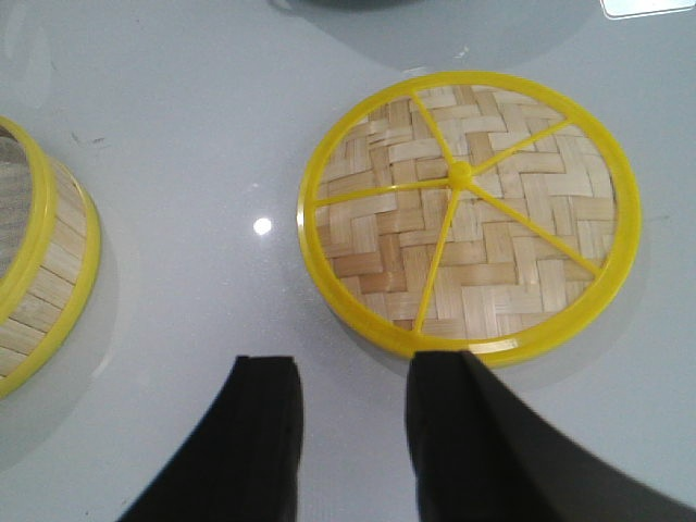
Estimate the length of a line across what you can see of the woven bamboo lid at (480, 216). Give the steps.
Actual size ≈ 21.6 cm
Edges: (300, 201), (639, 231)
Size in the image = sqrt((639 - 300)^2 + (231 - 201)^2) = 340 px
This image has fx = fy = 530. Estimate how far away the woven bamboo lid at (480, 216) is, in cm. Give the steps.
Depth = focal length * actual size / size in the image = 530 * 21.6 / 340 = 33.7 cm
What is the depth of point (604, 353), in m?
0.320
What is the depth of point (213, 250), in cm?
38.9
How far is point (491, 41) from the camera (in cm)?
43.7
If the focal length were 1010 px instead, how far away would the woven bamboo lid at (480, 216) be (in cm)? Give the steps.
Depth = focal length * actual size / size in the image = 1010 * 21.6 / 340 = 64.2 cm
